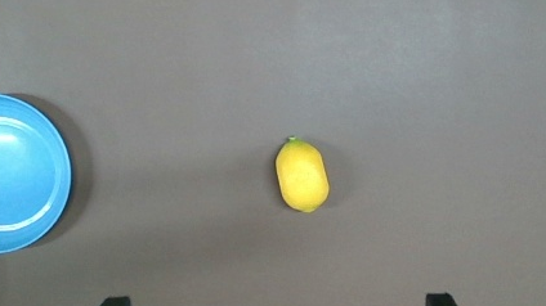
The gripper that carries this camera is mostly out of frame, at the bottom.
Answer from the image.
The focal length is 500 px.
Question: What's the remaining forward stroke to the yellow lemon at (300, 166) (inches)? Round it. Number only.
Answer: 16

